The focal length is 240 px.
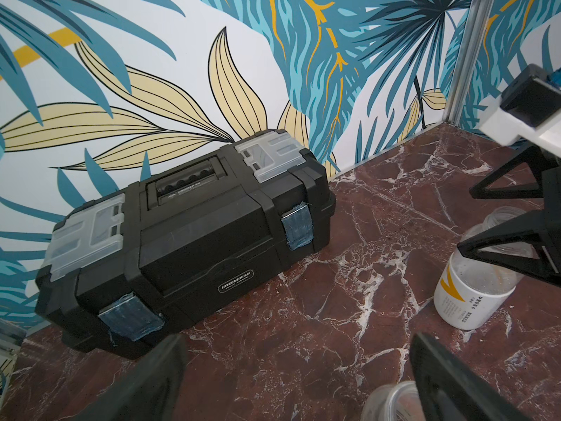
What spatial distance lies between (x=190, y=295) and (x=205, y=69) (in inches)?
13.56

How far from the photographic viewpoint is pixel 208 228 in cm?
32.2

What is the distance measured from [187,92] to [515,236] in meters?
0.47

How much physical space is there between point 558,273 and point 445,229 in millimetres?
279

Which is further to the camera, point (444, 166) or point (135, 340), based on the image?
point (444, 166)

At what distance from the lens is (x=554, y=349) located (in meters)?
0.28

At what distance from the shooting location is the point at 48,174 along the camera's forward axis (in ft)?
1.30

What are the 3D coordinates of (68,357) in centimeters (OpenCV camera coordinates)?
(-35.7, 23.4, 43.0)

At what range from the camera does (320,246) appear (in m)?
0.45

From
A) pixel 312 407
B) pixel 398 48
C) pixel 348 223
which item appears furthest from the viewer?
pixel 398 48

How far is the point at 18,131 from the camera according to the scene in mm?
356

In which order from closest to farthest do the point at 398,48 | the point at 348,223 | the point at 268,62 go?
the point at 268,62 < the point at 348,223 < the point at 398,48

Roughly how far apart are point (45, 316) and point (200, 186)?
0.22m

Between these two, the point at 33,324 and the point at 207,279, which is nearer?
the point at 207,279

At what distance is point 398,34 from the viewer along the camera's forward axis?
52.1 cm

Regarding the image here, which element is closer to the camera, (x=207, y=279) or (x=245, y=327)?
(x=207, y=279)

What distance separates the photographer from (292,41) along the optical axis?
441mm

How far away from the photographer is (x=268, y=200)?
13.24 inches

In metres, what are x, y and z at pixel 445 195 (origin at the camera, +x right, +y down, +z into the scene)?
(0.365, -0.031, 0.493)

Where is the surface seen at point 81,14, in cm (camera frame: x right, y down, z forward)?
(-25.4, -23.6, 32.2)

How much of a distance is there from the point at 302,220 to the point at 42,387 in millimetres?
482

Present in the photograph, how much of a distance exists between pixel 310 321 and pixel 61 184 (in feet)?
1.49

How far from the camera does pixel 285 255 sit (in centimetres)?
41.5
